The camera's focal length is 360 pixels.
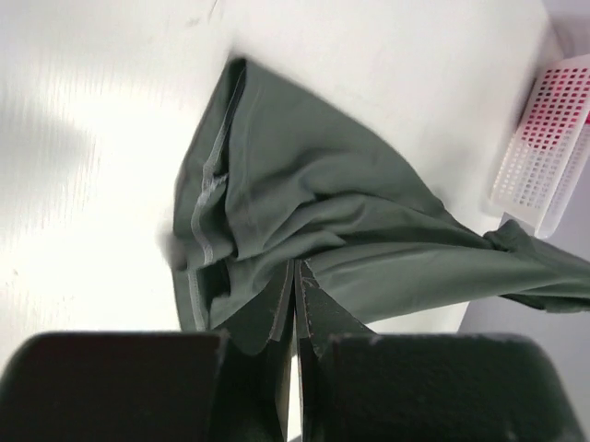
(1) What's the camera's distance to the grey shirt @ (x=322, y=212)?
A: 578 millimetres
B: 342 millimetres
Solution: B: 342 millimetres
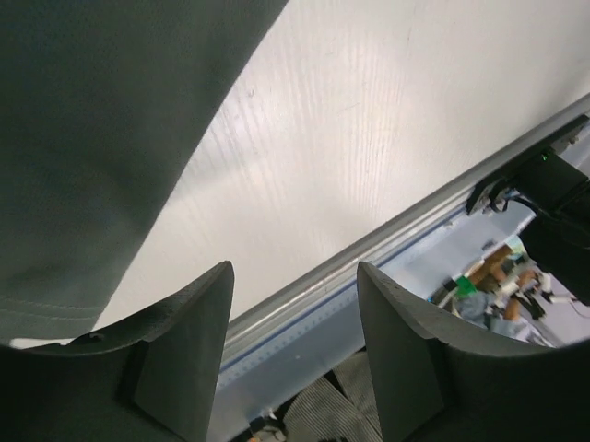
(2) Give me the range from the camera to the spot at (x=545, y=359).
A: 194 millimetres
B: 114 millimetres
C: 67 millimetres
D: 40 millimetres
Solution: D: 40 millimetres
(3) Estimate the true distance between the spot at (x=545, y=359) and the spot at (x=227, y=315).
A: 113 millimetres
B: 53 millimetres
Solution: A: 113 millimetres
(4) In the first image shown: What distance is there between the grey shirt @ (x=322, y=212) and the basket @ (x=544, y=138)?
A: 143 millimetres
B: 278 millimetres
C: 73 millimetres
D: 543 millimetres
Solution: D: 543 millimetres
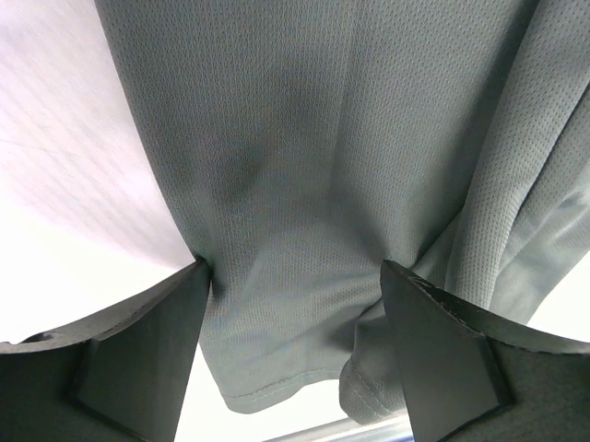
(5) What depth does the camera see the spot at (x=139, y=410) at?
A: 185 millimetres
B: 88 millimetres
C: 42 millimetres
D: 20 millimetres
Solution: B: 88 millimetres
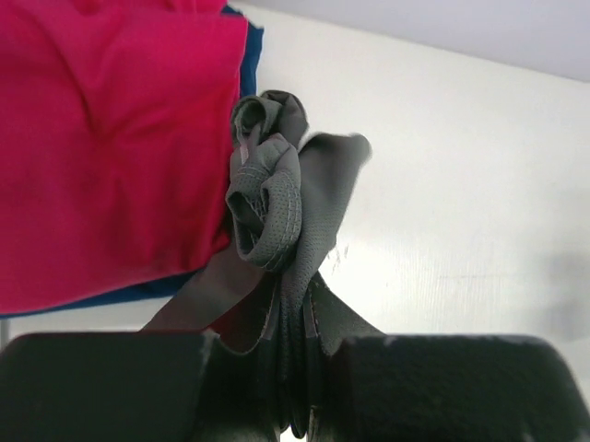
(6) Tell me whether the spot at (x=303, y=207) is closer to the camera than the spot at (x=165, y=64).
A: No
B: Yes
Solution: B: Yes
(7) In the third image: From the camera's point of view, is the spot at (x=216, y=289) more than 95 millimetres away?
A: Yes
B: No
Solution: A: Yes
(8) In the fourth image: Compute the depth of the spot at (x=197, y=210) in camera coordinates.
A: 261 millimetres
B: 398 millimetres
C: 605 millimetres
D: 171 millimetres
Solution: A: 261 millimetres
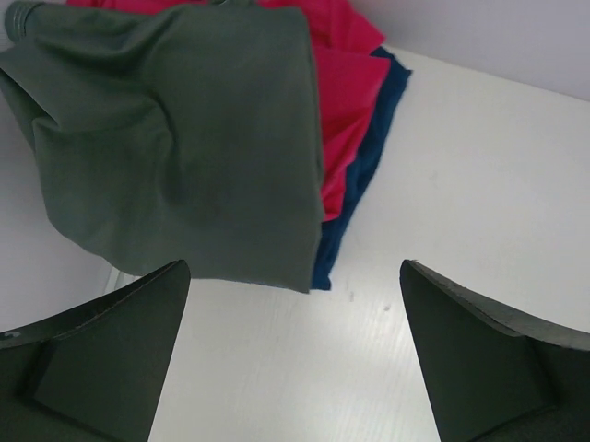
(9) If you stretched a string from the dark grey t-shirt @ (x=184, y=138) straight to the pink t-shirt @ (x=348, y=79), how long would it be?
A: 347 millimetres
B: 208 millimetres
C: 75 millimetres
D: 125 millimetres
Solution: D: 125 millimetres
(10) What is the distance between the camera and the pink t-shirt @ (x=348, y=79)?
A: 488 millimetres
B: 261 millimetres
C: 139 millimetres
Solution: B: 261 millimetres
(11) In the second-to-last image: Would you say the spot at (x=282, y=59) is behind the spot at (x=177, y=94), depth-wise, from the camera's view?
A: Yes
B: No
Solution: A: Yes
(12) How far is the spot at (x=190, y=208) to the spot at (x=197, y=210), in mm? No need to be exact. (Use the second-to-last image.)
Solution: 5 millimetres
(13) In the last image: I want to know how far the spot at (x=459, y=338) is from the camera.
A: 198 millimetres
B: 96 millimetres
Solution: B: 96 millimetres
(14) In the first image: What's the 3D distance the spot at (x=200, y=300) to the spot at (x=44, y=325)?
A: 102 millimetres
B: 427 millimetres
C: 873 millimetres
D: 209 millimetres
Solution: A: 102 millimetres
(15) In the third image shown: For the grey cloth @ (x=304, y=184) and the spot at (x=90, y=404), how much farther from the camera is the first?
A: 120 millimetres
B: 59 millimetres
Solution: B: 59 millimetres
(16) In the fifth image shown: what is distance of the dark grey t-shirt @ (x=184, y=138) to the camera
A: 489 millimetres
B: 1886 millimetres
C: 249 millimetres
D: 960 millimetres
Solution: C: 249 millimetres
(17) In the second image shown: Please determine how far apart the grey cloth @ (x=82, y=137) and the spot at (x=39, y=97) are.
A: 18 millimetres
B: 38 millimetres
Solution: A: 18 millimetres
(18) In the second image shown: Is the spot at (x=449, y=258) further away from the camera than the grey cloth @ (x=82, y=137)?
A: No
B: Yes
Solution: B: Yes
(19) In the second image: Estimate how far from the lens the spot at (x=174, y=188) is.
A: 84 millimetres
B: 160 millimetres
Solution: B: 160 millimetres
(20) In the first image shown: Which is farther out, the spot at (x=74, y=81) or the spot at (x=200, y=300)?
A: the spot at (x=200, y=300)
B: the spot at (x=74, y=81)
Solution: A: the spot at (x=200, y=300)
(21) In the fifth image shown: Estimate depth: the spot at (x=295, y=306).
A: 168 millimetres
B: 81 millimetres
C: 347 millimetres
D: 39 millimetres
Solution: C: 347 millimetres
